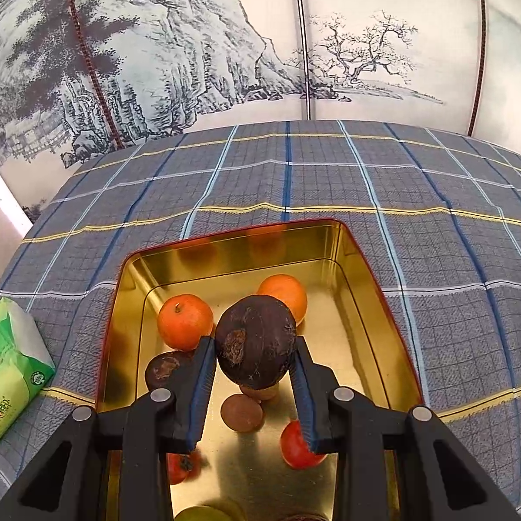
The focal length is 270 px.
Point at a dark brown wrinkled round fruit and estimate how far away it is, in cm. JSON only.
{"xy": [255, 332], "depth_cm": 10.1}
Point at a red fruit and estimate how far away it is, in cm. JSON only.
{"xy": [296, 454], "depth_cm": 11.8}
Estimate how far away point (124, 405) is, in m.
0.151
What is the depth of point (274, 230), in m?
0.199
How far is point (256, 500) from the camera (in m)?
0.123
